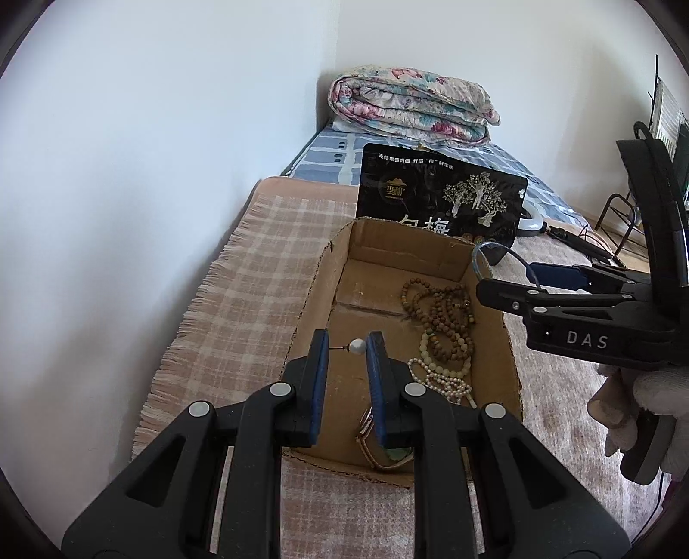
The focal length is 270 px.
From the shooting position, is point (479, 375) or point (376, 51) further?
point (376, 51)

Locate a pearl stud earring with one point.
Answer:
[356, 345]

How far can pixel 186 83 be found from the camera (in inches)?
7.89

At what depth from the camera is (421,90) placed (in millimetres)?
843

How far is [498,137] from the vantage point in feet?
4.390

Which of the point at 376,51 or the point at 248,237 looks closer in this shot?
the point at 248,237

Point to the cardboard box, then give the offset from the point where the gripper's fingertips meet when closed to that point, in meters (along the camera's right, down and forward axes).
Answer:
(317, 284), offset (-0.025, -0.023, 0.103)

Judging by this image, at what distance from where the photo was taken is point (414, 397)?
0.242 feet

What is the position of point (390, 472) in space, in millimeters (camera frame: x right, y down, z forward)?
(34, 150, 154)

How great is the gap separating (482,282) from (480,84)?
164.2cm

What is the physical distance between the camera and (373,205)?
0.336m

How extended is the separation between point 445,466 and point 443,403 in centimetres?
2.4

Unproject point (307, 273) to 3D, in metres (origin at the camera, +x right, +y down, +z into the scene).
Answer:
(-0.047, 0.003, 0.333)

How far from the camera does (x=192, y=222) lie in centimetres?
29.1

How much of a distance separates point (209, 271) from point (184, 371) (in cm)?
13.9

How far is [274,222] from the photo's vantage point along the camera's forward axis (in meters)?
0.410

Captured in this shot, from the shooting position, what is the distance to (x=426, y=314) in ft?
0.925

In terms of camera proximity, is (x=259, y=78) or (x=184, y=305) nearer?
(x=184, y=305)

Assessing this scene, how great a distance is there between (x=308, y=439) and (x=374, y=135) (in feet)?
3.665
